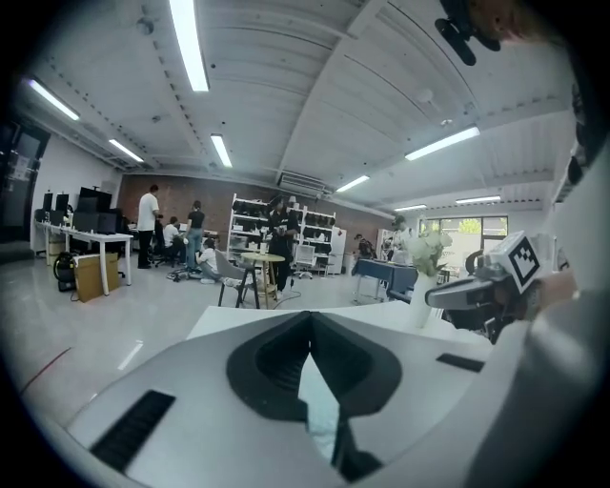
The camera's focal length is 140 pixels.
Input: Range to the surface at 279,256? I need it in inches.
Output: I'd say 80.4 in.
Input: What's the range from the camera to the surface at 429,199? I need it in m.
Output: Looks like 3.642 m.
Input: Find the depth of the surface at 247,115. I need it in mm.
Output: Somewhere near 1755 mm.
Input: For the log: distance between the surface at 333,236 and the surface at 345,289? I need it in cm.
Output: It comes to 178.3 cm.
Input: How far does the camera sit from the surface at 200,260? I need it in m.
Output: It's roughly 2.189 m from the lens.
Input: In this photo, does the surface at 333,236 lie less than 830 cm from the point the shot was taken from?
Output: yes
